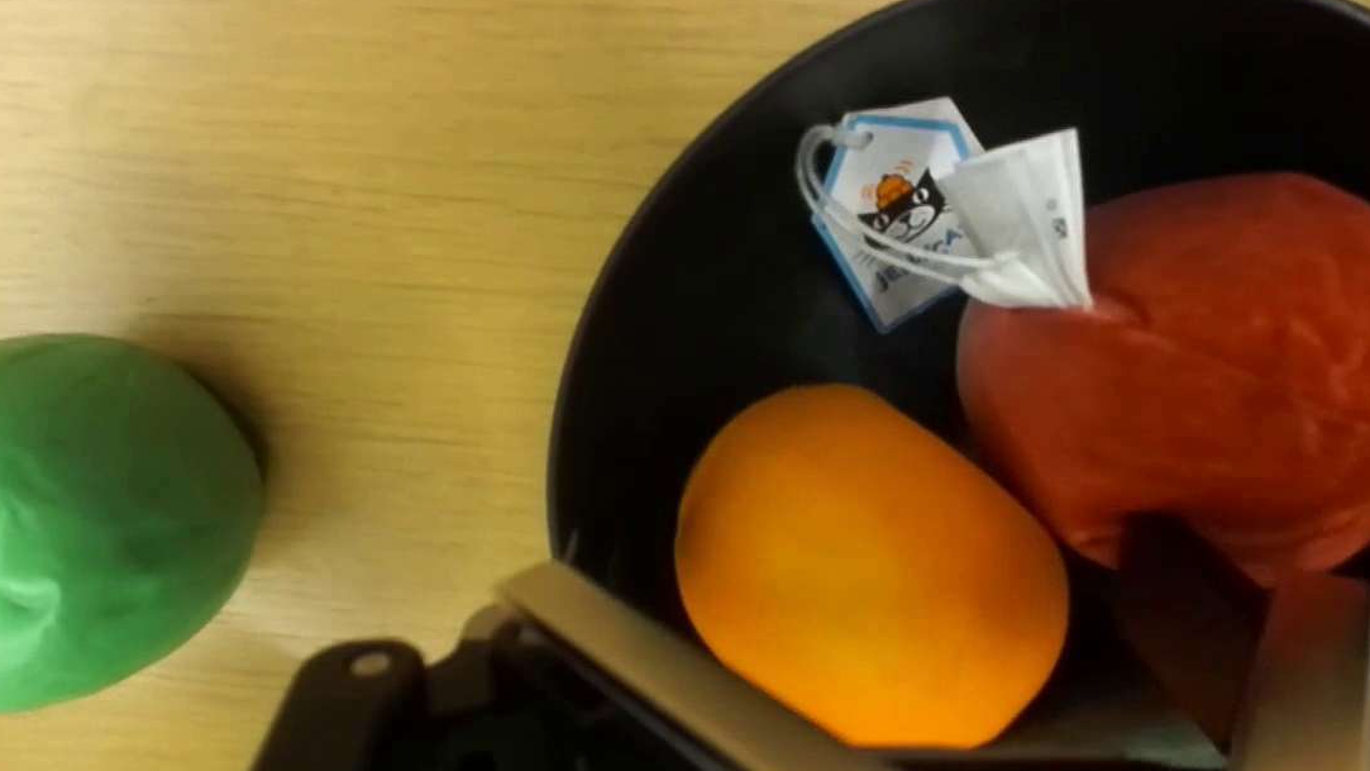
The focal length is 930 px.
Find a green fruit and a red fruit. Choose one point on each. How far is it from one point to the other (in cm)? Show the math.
Green fruit: pixel (76, 520), depth ≈ 17.3 cm
Red fruit: pixel (1213, 370), depth ≈ 14.5 cm
Offset across the image ≈ 19.8 cm
Depth offset = 17.3 - 14.5 = 2.8 cm
Total distance = √(offset across the image² + depth offset²) = √(19.8² + 2.8²) = 20.0 cm
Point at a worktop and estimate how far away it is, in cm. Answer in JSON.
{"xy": [392, 203], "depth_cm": 21.4}
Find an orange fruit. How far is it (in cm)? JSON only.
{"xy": [874, 570], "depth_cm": 15.3}
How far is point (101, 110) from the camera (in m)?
0.21
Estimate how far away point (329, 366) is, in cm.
22.6
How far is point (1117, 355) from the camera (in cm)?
15.0
